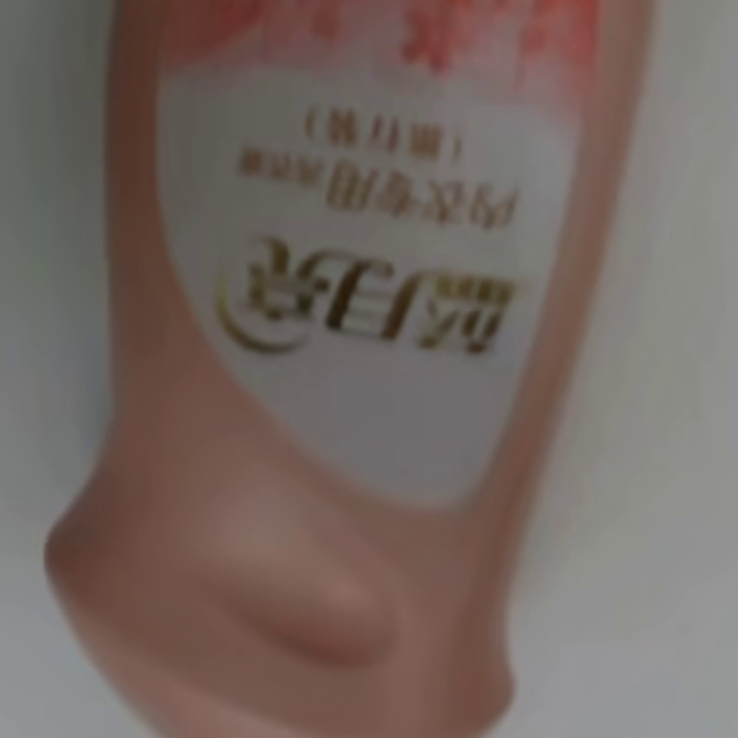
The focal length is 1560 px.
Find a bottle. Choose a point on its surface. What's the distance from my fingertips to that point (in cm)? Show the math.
Where the fingertips would meet: pixel (344, 580), depth ~ 12.4 cm
Bottle: pixel (376, 57), depth ~ 14.7 cm
Ahead = object depth - fingertip depth = 14.7 - 12.4 = 2.3 cm
Right of the fingertips ~ 0.4 cm
Down from the fingertips ~ -4.3 cm
Distance = sqrt(ahead**2 + right**2 + down**2) = sqrt(2.3**2 + 0.4**2 + (-4.3)**2) = 4.9 cm
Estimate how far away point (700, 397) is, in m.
0.18
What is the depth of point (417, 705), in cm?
15.7
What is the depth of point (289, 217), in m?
0.15
